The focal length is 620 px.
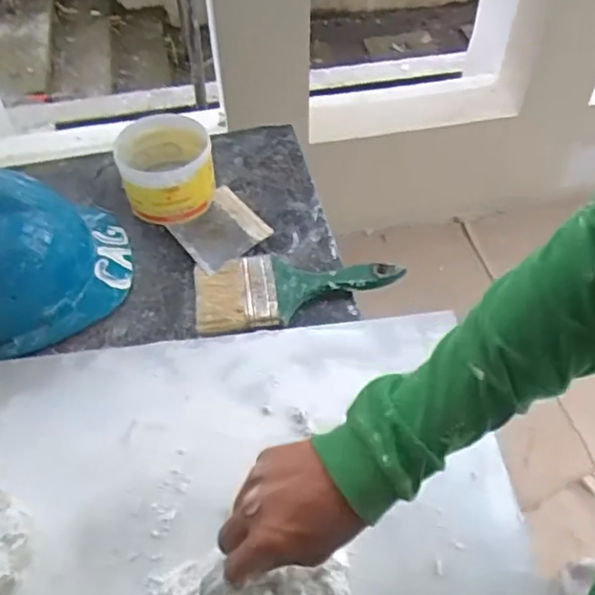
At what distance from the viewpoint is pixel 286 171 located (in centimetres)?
84.4

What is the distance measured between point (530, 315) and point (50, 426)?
0.458 metres

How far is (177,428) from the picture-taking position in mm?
606

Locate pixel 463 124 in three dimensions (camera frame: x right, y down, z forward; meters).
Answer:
(0.426, -0.445, 1.596)

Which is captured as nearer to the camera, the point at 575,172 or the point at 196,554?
the point at 196,554

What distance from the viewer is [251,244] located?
74.7 cm

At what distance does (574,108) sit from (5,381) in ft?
5.066

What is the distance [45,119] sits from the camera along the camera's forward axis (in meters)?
2.144

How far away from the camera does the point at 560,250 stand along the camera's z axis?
0.394 meters

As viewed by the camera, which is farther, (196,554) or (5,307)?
(5,307)

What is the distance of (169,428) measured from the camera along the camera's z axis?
606 millimetres

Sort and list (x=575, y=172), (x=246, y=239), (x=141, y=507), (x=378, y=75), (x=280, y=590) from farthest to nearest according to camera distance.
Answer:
1. (x=378, y=75)
2. (x=575, y=172)
3. (x=246, y=239)
4. (x=141, y=507)
5. (x=280, y=590)

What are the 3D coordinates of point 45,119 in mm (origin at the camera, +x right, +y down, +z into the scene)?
(-868, -614, 2144)

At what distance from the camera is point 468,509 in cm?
56.2

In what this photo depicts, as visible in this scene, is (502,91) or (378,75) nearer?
(502,91)

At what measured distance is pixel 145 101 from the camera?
217.9 centimetres

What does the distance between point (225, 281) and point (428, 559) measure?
1.158 ft

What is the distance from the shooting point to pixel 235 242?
2.444ft

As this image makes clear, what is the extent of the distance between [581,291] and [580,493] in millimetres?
1162

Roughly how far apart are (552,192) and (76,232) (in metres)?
1.569

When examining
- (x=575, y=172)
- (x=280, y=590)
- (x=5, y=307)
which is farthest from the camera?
(x=575, y=172)

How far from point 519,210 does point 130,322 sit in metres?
1.480

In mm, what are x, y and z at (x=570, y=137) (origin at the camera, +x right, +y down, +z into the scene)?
(753, -440, 1712)
